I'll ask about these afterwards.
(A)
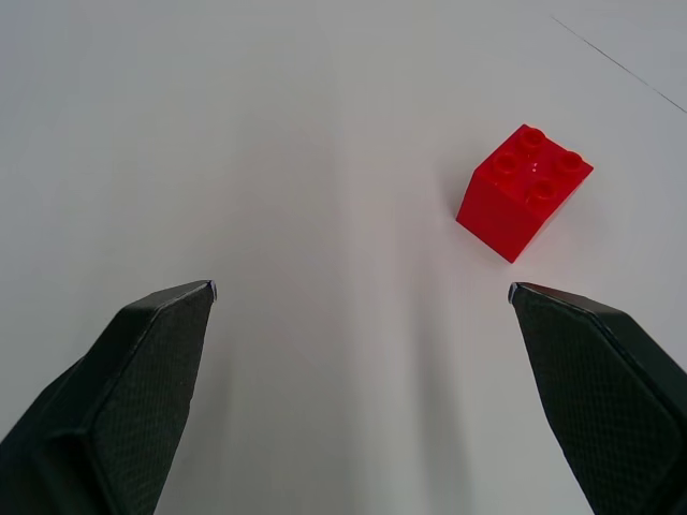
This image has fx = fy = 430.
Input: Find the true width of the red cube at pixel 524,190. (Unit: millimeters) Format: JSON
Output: {"estimate_mm": 30}
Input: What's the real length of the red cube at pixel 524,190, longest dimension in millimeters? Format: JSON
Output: {"estimate_mm": 44}
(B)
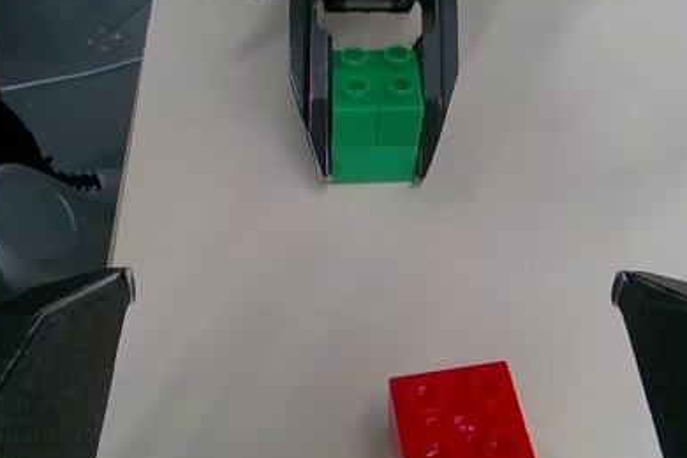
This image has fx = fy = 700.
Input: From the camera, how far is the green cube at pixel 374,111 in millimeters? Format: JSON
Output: {"estimate_mm": 221}
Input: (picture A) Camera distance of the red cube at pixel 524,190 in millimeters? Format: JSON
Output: {"estimate_mm": 146}
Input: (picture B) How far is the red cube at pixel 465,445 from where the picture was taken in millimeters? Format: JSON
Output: {"estimate_mm": 156}
